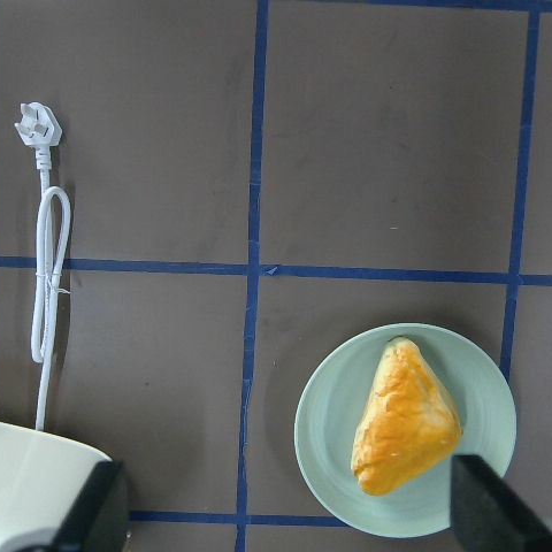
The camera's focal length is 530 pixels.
alignment move for the plate at 415,511? (in millimeters) right: 146 millimetres, down: 192 millimetres
fingertips to the plate at 415,511, forward component along the gripper's axis only? (in millimeters) 320 millimetres
From the fingertips, how far forward (along the gripper axis) is the plug at 39,129? (in millimeters) 310 millimetres
Shift the hand to face the plug at 39,129: how much over and up or down? (in millimeters) left: 189 millimetres, up: 156 millimetres
